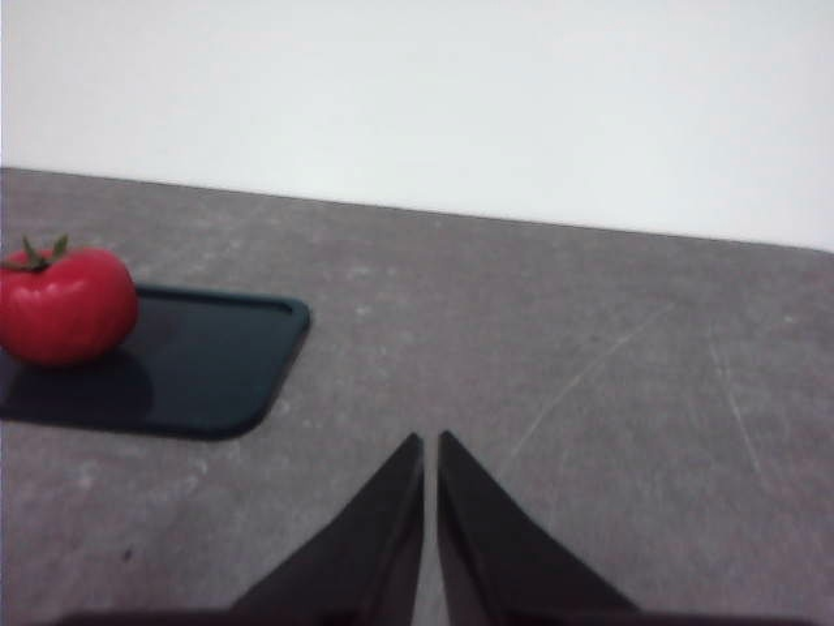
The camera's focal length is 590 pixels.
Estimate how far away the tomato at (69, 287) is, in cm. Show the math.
True size ~ 7.3 cm
Opposite edges: (69, 245), (69, 364)
Size in the image = 364 - 245 = 119 px
Distance = focal length * true size / size in the image = 590 * 7.3 / 119 = 36.2 cm
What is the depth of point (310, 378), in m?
0.385
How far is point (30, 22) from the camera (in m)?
0.649
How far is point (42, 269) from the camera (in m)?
0.339
